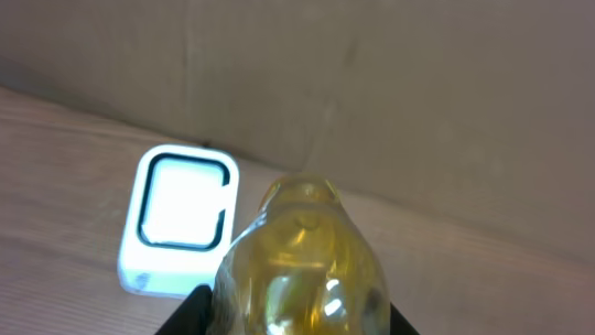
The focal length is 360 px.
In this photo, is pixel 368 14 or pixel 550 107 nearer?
pixel 368 14

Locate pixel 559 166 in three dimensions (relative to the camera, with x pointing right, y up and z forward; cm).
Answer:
(26.4, 0.1, 35.6)

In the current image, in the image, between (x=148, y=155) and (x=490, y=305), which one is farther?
(x=490, y=305)

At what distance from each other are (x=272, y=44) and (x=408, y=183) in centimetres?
22.7

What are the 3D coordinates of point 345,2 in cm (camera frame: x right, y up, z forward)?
(3.6, 12.5, 27.2)

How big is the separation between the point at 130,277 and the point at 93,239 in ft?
0.252

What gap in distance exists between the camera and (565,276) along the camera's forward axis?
45.1cm

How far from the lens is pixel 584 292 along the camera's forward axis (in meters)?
0.444

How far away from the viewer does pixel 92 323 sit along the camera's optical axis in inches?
12.21

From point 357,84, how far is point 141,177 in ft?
0.687

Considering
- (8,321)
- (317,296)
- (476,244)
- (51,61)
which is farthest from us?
(476,244)

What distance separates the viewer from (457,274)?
1.373 ft

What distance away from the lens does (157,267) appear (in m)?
0.293

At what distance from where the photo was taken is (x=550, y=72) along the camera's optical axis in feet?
0.925

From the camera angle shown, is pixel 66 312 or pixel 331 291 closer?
pixel 331 291

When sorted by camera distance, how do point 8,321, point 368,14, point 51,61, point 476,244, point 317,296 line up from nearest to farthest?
point 317,296 → point 368,14 → point 8,321 → point 51,61 → point 476,244

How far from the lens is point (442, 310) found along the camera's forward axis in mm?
390

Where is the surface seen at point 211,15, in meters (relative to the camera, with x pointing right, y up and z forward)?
(-0.073, 0.128, 0.303)

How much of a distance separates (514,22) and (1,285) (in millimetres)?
471

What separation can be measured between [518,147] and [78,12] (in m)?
0.435

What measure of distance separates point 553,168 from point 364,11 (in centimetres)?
25.6

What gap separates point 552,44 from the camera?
0.265 meters

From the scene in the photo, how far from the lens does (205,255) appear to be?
300 mm
